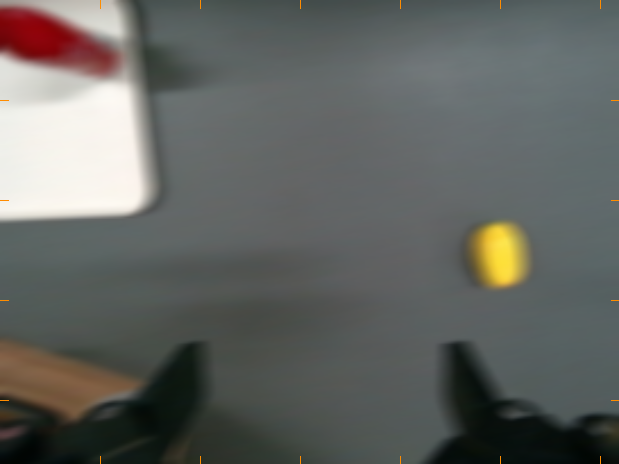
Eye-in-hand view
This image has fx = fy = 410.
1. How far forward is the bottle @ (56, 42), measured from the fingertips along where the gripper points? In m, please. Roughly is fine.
Still 0.25 meters.
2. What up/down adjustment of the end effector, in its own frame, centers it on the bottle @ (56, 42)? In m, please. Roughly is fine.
Go 0.18 meters up.
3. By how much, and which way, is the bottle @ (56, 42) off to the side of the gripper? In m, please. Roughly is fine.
Just about 0.26 meters to the left.
